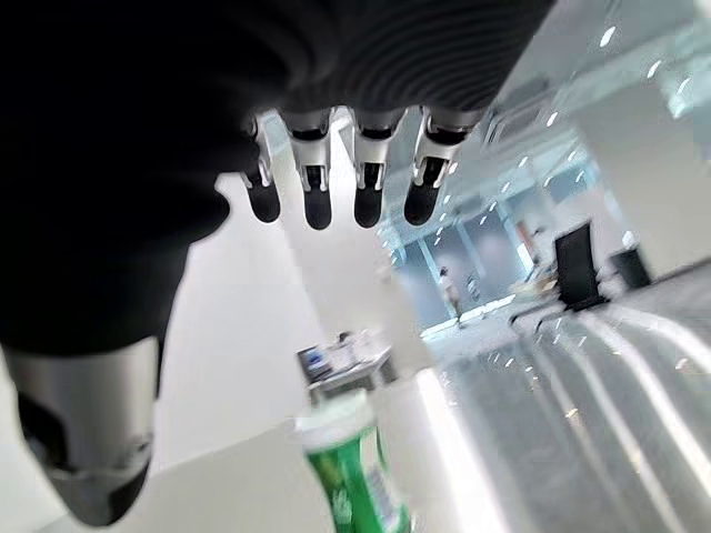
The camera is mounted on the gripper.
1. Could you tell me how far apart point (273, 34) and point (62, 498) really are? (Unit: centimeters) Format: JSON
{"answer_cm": 8.2}
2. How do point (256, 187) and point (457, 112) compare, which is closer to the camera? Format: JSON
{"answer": "point (457, 112)"}
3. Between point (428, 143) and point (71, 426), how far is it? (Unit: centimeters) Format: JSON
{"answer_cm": 13.4}
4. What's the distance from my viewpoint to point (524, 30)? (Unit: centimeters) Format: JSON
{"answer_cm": 6.3}
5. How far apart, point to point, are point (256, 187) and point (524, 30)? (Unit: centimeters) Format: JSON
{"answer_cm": 12.8}
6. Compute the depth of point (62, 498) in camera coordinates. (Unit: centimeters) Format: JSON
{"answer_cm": 6.0}
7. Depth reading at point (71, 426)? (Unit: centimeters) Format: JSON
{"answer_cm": 5.3}
